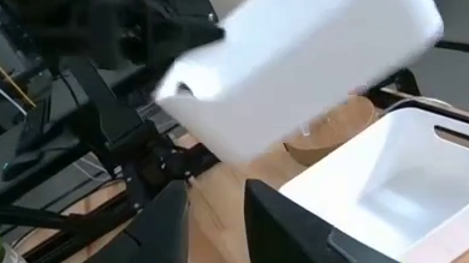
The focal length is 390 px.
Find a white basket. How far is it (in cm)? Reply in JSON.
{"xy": [413, 192], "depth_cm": 44.9}
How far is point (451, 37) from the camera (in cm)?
231.5
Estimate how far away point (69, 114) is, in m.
1.06
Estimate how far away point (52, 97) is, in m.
1.30
